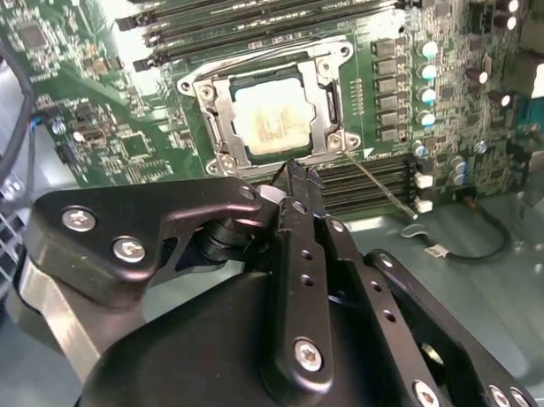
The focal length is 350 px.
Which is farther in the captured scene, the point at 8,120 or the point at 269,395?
the point at 8,120

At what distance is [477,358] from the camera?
0.087 metres

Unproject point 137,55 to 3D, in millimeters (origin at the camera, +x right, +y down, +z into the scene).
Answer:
(-76, -84, 197)

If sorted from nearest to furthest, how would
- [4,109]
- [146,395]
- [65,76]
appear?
[146,395]
[65,76]
[4,109]

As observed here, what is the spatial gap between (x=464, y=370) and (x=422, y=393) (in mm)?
29

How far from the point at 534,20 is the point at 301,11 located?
0.121m

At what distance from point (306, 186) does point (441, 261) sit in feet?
0.406

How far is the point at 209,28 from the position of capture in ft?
0.615

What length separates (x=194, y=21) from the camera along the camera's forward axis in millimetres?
185

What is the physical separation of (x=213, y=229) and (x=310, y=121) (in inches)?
4.99

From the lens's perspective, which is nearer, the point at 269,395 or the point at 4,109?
the point at 269,395

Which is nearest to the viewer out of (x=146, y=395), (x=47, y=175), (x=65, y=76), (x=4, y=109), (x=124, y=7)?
(x=146, y=395)

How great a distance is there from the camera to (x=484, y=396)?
0.076 metres

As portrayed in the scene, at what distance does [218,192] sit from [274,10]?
0.416 ft

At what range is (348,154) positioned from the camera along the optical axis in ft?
0.754

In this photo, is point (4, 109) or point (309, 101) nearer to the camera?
point (309, 101)

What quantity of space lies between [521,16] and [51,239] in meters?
0.236

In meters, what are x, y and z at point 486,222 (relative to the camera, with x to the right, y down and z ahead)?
(0.141, 0.012, 0.229)

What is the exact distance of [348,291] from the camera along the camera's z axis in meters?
0.094

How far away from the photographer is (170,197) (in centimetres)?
9.1

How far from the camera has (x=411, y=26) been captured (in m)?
0.189

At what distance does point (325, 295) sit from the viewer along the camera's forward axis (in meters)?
0.081

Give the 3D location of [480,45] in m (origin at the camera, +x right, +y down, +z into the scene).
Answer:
(0.117, -0.089, 0.194)
